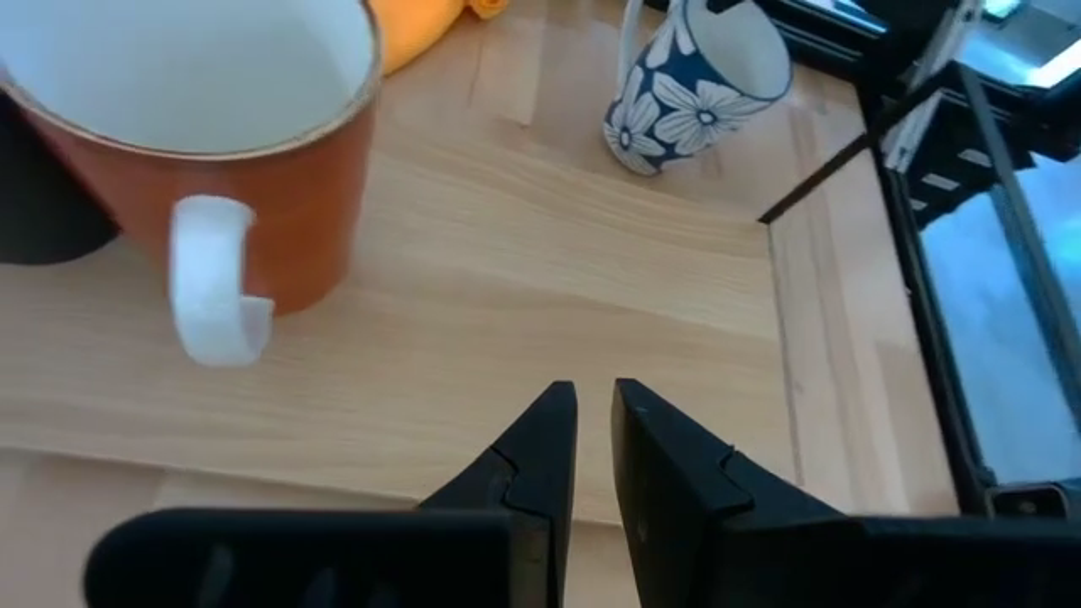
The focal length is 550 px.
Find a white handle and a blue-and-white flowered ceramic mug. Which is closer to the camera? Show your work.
White handle: pixel (220, 314), depth: about 13.9 cm
Blue-and-white flowered ceramic mug: pixel (706, 76), depth: about 31.0 cm
Comparison: 13.9 < 31.0
Closer: white handle
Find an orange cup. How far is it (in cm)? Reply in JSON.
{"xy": [223, 154], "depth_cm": 13.4}
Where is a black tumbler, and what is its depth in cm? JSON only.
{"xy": [58, 227], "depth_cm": 20.1}
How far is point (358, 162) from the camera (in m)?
0.18
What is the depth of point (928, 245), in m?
0.48
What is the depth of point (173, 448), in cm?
20.7
